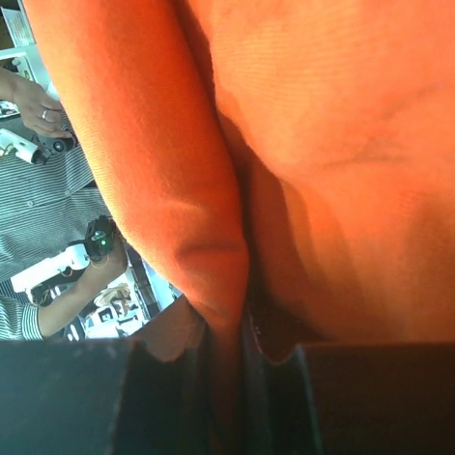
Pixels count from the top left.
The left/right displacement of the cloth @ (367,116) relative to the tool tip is 2.7cm right.
